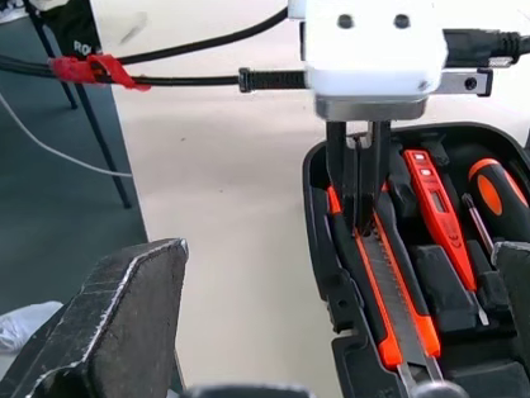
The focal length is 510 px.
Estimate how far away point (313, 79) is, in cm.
15.9
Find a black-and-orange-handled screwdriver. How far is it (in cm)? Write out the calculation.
Position in the image: (498, 198)
Edges: (483, 215), (524, 195)
Apparent size = √((524 - 483)² + (215 - 195)²) = 46 px
Physical size ≈ 2.4 cm
Depth = focal length · physical size / apparent size = 510 · 2.4 / 46 = 26.6 cm
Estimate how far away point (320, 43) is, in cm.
15.9
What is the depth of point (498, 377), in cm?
21.9
